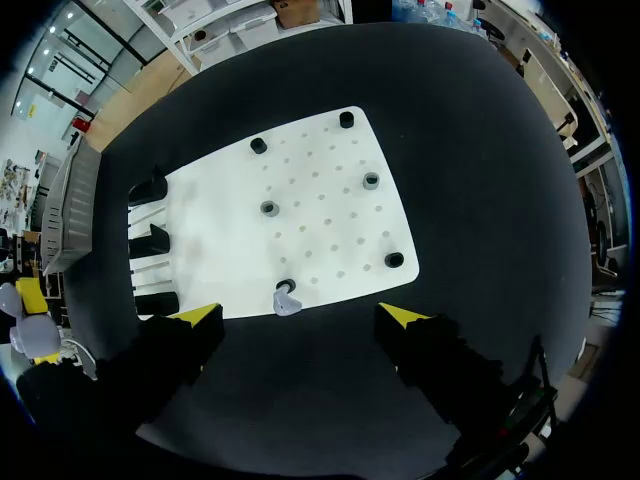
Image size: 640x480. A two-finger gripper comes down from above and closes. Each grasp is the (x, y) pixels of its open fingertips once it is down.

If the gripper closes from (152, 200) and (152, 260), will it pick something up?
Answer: No

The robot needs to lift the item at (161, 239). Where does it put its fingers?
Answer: [[151, 216], [155, 279]]

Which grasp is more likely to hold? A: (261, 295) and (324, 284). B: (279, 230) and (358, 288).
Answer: A

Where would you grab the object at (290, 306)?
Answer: [[255, 265], [331, 323]]

